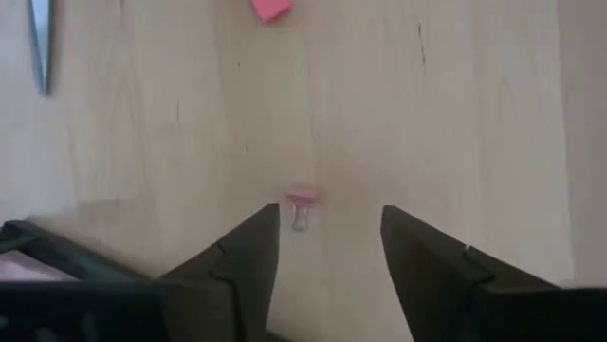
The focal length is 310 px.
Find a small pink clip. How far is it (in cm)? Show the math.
Pixel: (302, 195)
Endpoints: (302, 185), (302, 231)
Apparent size = 231 − 185 = 46 px
Physical size ≈ 2.6 cm
Distance from the camera = focal length × physical size / apparent size = 310 × 2.6 / 46 = 17.5 cm
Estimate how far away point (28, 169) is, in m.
0.180
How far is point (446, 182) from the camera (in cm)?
17.3
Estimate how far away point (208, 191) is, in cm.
17.7
